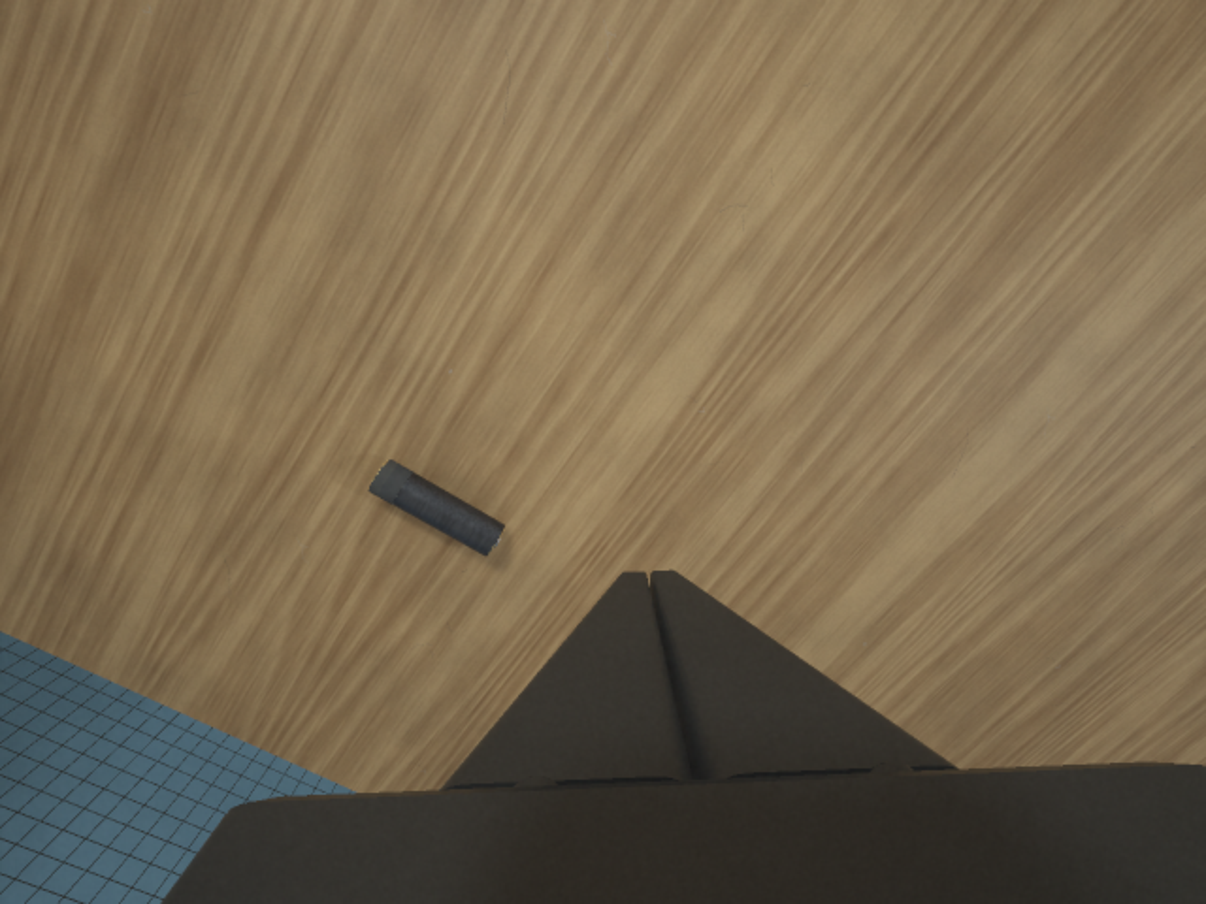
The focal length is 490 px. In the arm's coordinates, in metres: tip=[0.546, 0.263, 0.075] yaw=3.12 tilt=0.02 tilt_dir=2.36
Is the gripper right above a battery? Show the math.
Battery: pixel (436, 507)
Going straight down, the gripper lands at: (620, 467)
Error right in the image ≈ -0.069 m
Error up in the image ≈ -0.008 m
Image right, in the arm's axes = (cos(yaw), sin(yaw)) = (cos(3.12), sin(3.12)) = (-1.000, 0.022)
Image up, in the arm's axes = (-sin(yaw), cos(yaw)) = (-0.022, -1.000)
Move = error right × image right + error up × image up = -0.069 × (-1.000, 0.022) + (-0.008) × (-0.022, -1.000) = (0.069, 0.006) m
New position = tip + move = (0.546, 0.263) + (0.069, 0.006) = (0.615, 0.269) m
Length of the move = √(0.069² + 0.006²) = 0.069 m
Lined up (within 0.02 m)? 0.069 ≥ 0.02, so no
